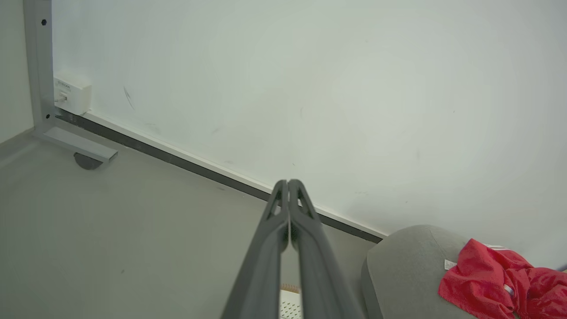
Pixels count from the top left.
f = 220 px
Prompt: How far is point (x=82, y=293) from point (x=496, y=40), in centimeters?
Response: about 110.4 cm

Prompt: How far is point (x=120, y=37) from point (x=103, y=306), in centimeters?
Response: about 61.8 cm

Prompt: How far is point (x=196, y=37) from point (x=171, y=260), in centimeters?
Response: about 55.6 cm

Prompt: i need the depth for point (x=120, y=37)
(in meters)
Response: about 0.522 m

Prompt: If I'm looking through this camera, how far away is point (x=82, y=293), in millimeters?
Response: about 389 mm

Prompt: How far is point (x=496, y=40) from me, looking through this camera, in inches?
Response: about 20.3 in

